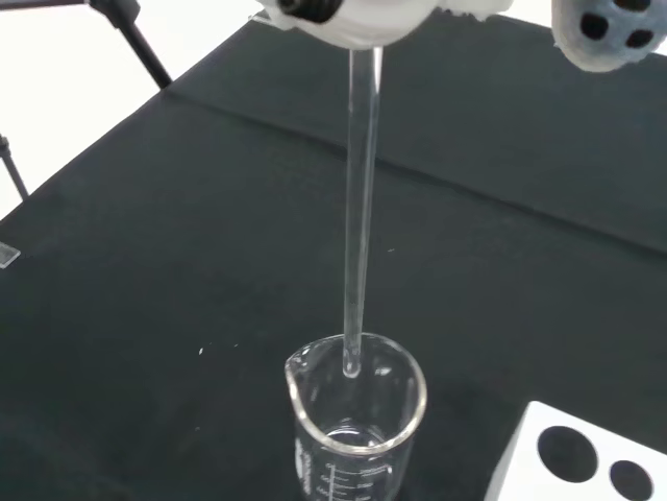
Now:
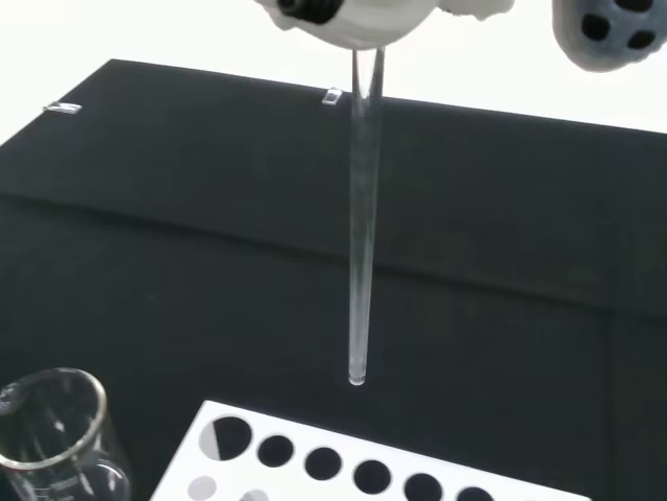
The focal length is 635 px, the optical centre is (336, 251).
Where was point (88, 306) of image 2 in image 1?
[322, 249]
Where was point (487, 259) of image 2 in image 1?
out of view
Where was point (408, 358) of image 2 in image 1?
out of view
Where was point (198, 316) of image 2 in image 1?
[445, 280]
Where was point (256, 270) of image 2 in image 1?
[505, 235]
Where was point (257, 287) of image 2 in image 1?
[509, 255]
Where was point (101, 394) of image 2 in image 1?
[420, 374]
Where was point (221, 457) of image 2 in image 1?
[552, 473]
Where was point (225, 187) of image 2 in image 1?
[456, 132]
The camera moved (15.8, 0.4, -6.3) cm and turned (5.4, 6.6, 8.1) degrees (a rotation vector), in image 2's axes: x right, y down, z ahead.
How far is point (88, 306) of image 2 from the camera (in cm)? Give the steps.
Match in image 1: (322, 249)
Lens distortion: small
With the camera's turn undone = (322, 249) rotated by (-5.4, -6.6, -8.1) degrees = (252, 316)
Disparity in x = 252 - 88 = 164 px
Pixels from centre = 252 - 336 = -84 px
Depth = (focal length × move right - pixels from centre × move ahead) / disparity = (635 × 15.8 - (-84) × (-6.3)) / 164 = (10033 - 529.2) / 164 = 9503.8 / 164 = 57.9 cm
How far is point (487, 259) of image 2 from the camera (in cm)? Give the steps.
Match in image 1: out of view, so can't triangulate
Depth by eye ≈ 62.5 cm
